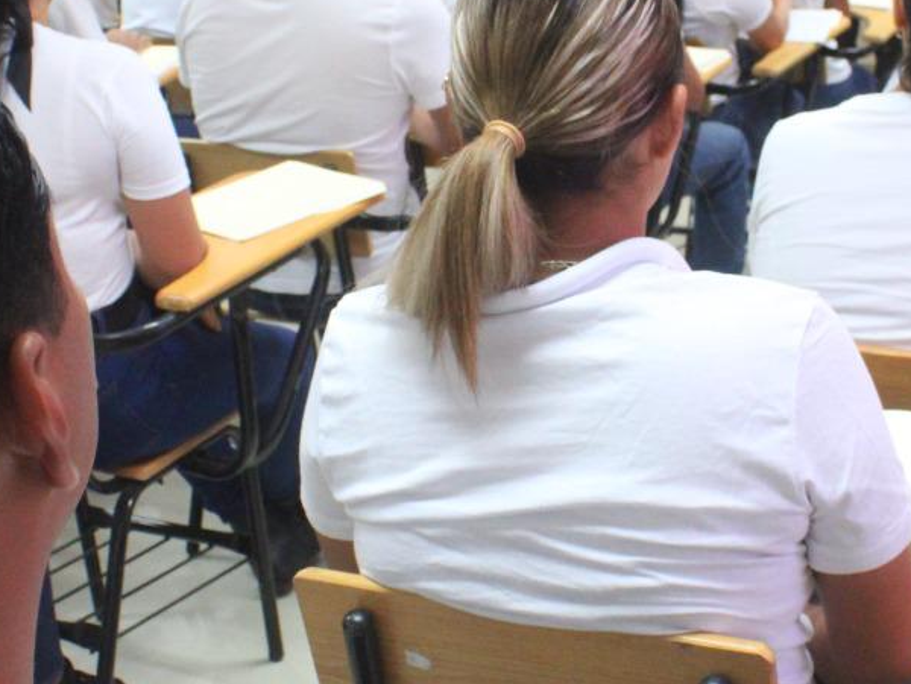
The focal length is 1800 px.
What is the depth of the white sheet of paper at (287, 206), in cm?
291.0
